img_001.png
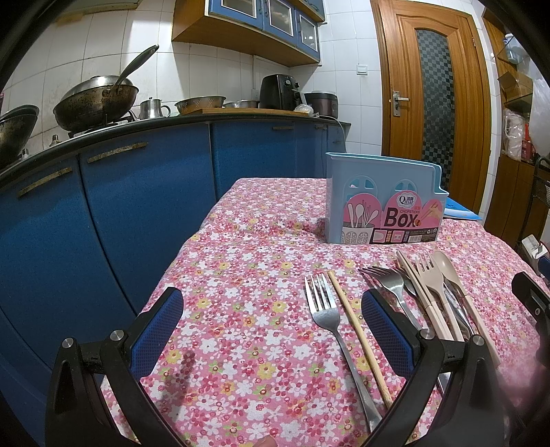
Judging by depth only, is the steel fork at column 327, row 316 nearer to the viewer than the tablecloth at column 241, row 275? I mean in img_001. yes
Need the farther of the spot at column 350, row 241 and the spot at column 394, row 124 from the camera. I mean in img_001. spot at column 394, row 124
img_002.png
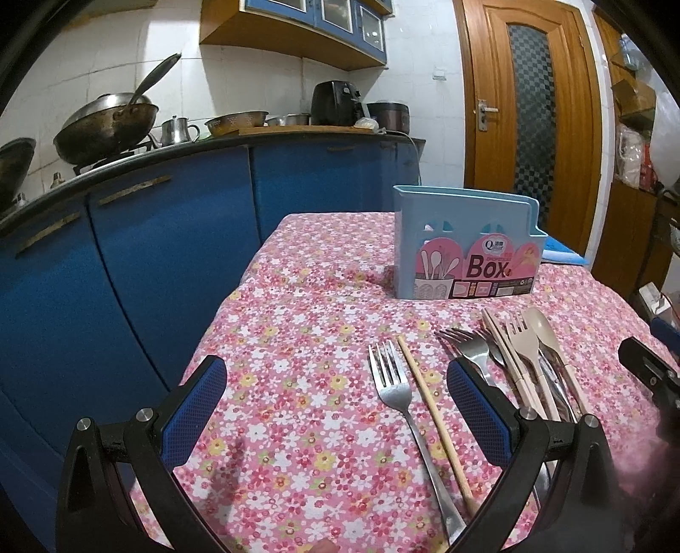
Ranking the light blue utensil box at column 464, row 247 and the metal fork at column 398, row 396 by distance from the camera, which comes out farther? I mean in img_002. light blue utensil box
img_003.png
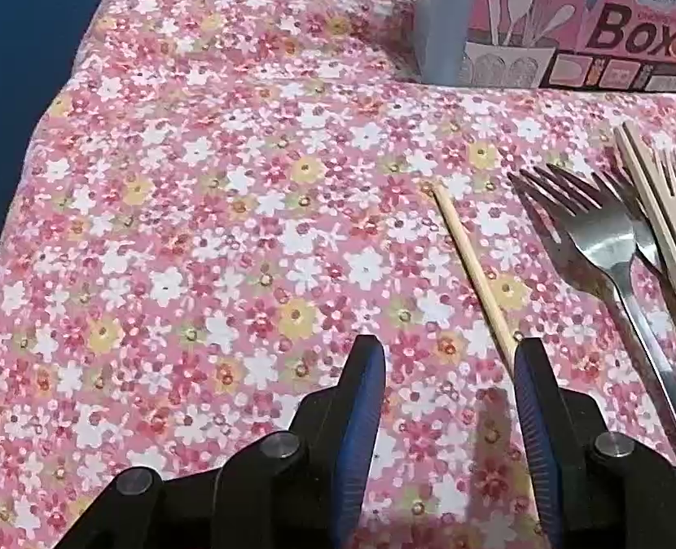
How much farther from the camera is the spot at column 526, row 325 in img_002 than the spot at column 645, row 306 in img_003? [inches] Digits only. 2.0
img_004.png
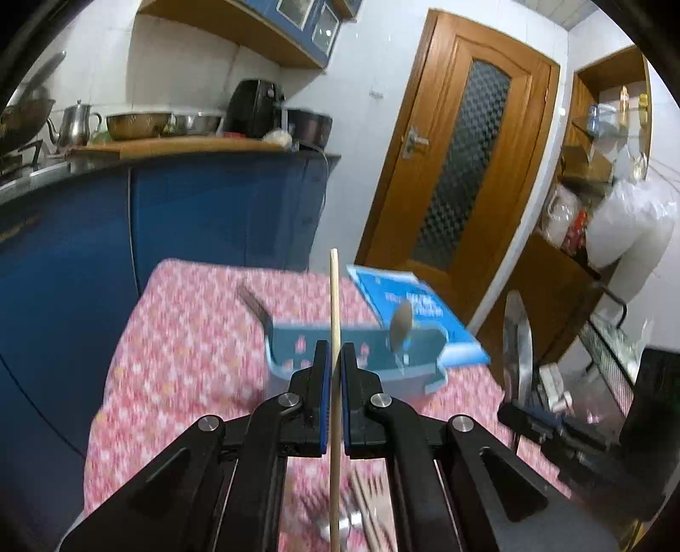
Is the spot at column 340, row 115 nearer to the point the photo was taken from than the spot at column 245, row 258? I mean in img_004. no
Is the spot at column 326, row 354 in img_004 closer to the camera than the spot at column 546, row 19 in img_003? yes
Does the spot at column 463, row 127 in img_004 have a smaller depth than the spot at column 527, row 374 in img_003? no
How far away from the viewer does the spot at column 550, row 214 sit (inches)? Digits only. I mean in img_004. 38.6
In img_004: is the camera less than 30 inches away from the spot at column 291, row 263 no
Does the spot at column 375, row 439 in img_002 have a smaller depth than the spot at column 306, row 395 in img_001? no
